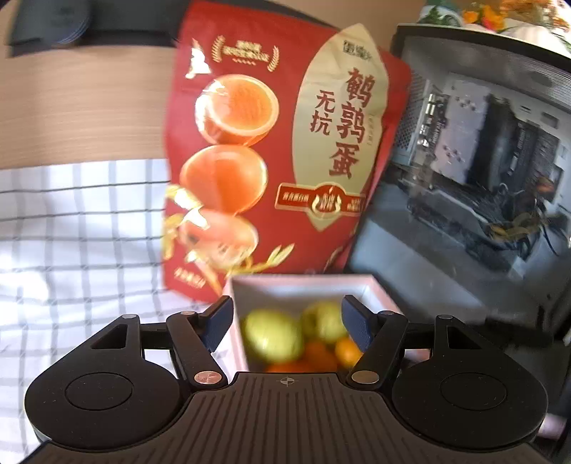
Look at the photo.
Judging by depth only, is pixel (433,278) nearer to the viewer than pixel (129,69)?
Nope
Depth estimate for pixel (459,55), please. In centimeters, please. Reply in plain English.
22.5 cm from the camera.
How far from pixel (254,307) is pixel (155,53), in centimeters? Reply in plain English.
Around 32.0 cm, point to point.
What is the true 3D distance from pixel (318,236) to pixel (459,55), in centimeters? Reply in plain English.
~30.3 cm
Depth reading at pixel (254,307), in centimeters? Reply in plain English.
Somewhere near 30.0 cm.
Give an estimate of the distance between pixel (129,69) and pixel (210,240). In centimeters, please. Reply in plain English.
Best guess: 22.2 cm.
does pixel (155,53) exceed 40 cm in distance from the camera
Nope
